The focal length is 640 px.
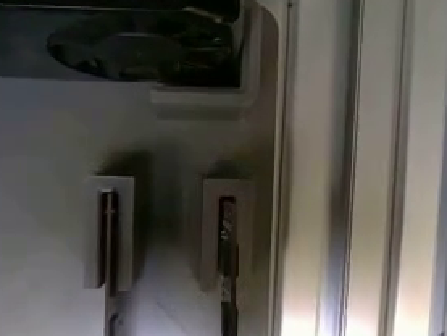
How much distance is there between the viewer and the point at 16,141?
0.211 meters

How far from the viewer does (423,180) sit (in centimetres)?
22.3

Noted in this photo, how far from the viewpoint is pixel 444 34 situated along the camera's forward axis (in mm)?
225

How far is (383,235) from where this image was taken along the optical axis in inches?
8.73

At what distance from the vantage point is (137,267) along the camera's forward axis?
211 millimetres

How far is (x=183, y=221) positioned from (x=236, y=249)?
0.075 feet

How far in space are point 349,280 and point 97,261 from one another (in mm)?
87

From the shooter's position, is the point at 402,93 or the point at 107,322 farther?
the point at 402,93

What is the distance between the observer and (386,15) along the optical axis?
0.224 m

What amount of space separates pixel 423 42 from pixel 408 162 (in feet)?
0.131

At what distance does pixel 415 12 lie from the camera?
224 mm

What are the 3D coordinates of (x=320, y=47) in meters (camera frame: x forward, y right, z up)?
(0.222, 0.032, 0.040)

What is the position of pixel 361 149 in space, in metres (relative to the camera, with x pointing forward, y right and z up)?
(0.222, 0.047, 0.006)

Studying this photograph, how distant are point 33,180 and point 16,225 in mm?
16

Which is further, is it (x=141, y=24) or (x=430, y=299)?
(x=430, y=299)

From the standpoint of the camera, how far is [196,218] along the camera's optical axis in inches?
8.45

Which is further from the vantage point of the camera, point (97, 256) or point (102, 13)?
point (97, 256)
